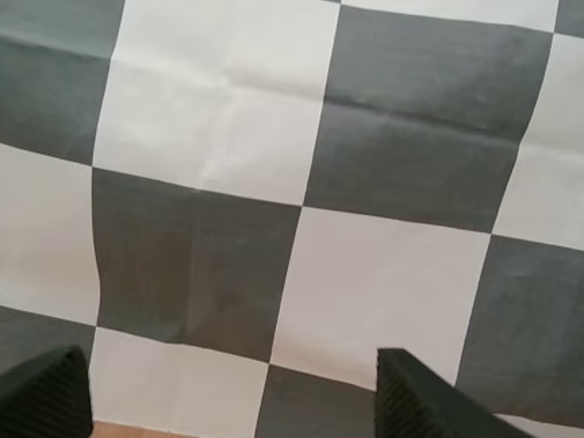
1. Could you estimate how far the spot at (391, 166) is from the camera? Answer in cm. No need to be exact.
Roughly 40 cm from the viewpoint.
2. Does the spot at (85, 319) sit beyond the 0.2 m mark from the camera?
yep
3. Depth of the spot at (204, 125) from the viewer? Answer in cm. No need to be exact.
I'd say 39 cm.
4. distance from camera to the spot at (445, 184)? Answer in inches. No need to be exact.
Close to 16 in.
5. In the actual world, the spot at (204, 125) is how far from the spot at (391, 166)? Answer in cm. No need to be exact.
Around 14 cm, point to point.
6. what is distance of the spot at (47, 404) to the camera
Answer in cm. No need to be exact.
Looks like 10 cm.
